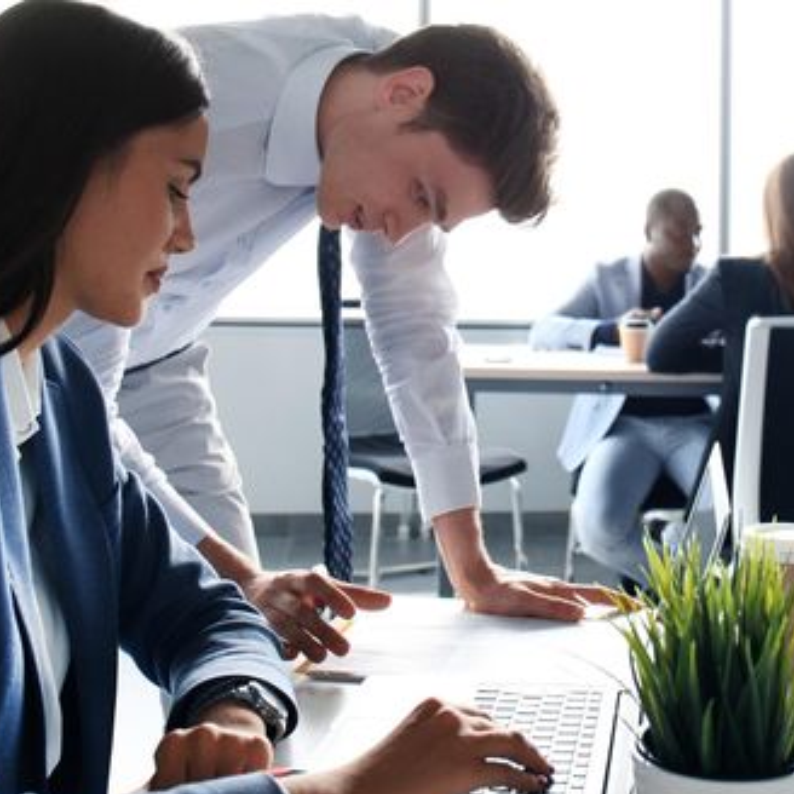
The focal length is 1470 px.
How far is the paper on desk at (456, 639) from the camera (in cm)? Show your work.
Opposite edges: (336, 633), (618, 612)
Real size ≈ 25.5 cm
Size in pixels = √((618 − 336)² + (633 − 612)²) = 283 px
Distance from the camera = focal length × real size / size in pixels = 1470 × 25.5 / 283 = 132.5 cm
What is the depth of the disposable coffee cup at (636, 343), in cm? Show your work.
Opposite edges: (636, 317), (636, 364)
Real size ≈ 11.7 cm
Size in pixels = 364 − 317 = 47 px
Distance from the camera = focal length × real size / size in pixels = 1470 × 11.7 / 47 = 365.9 cm
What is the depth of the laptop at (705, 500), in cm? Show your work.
Opposite edges: (719, 442), (701, 555)
Real size ≈ 17.0 cm
Size in pixels = √((719 − 701)² + (555 − 442)²) = 114 px
Distance from the camera = focal length × real size / size in pixels = 1470 × 17.0 / 114 = 219.2 cm
